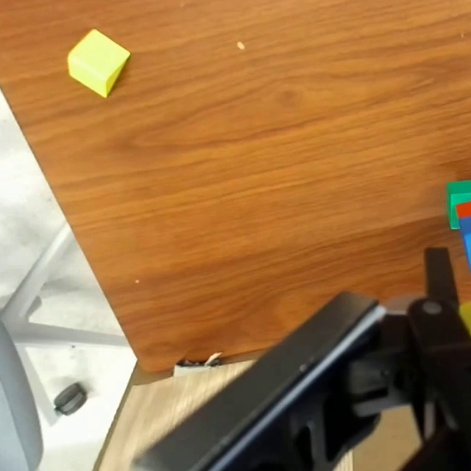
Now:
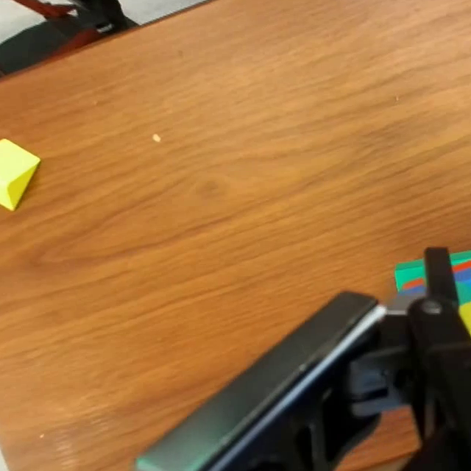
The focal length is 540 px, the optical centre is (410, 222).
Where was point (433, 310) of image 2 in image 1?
on the gripper
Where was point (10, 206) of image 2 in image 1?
[104, 94]
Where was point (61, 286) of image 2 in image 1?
[152, 167]
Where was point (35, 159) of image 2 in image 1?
[126, 53]
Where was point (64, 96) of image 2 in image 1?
out of view
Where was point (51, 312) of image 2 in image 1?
[143, 187]
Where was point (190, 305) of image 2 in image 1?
[265, 193]
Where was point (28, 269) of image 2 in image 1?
[121, 150]
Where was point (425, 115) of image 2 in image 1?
out of view
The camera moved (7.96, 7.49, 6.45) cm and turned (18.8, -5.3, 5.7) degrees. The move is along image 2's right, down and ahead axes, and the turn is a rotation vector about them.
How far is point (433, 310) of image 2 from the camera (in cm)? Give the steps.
Same point in image 1: it moves with the camera, so can't triangulate
Depth by eye ≈ 12.5 cm
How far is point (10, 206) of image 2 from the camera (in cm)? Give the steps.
Same point in image 1: (104, 94)
Lens distortion: small
With the camera's turn undone = (104, 94) rotated by (-18.8, 5.3, -5.7) degrees = (169, 302)
Parallax in x = 169 - 10 = 159 px
Pixels from centre = 169 - 410 = -241 px
Depth = (focal length * move right - pixels from centre * move ahead) / parallax = (540 * 7.96 - (-241) * 6.45) / 159 = (4298.4 - (-1554.45)) / 159 = 5852.85 / 159 = 36.8 cm
